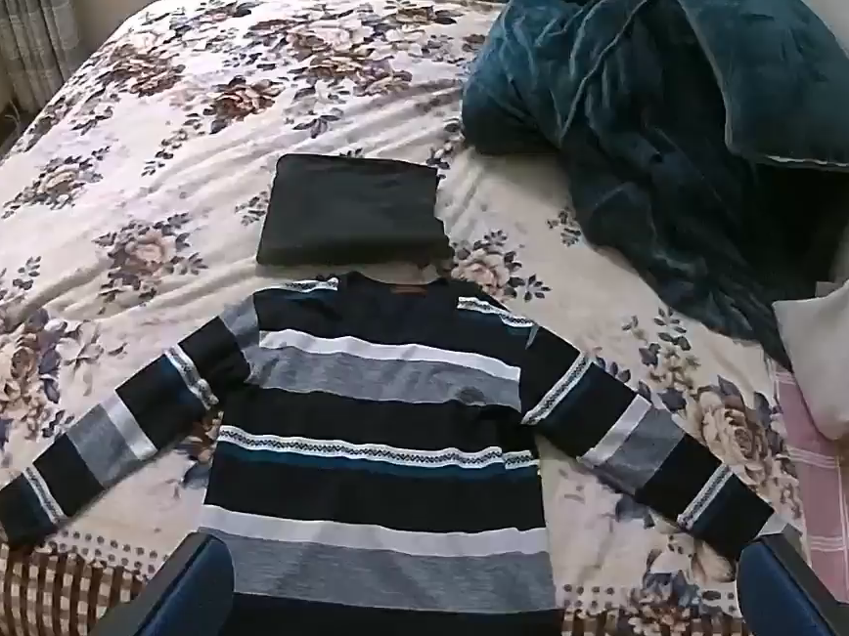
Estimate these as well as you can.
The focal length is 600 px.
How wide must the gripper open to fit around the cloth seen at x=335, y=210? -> 10.2 in.
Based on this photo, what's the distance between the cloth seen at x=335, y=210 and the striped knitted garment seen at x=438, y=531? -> 20.5 in.
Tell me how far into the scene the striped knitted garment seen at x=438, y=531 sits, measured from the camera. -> 23.5 in.
